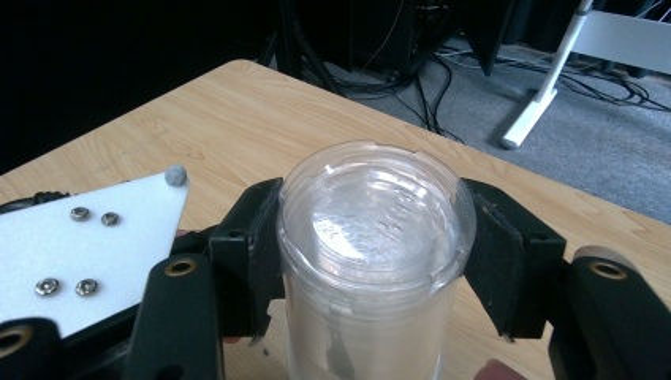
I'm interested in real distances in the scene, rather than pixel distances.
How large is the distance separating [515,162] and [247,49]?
1.19m

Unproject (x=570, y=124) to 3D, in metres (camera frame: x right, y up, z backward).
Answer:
(0.959, 0.265, -1.391)

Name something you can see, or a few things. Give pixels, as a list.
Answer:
- clear cup (372, 230)

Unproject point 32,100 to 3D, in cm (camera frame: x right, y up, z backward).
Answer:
(-88.3, 25.9, -99.8)

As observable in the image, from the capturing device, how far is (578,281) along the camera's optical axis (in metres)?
0.06

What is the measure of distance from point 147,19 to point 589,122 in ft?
5.59

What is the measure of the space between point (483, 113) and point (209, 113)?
51.85 inches

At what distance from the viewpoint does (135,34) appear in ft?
3.68

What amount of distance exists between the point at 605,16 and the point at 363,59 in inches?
35.74

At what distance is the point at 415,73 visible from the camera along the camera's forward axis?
1676mm

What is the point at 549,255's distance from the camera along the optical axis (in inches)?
2.71

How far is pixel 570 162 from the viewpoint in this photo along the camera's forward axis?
1242mm

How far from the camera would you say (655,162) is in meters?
1.23

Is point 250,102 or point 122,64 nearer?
point 250,102

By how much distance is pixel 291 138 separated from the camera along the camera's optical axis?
416mm

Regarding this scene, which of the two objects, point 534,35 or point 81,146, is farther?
point 534,35

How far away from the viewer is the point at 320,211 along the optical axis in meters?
0.09

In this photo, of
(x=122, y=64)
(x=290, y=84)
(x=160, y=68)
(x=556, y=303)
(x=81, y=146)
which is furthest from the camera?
(x=160, y=68)
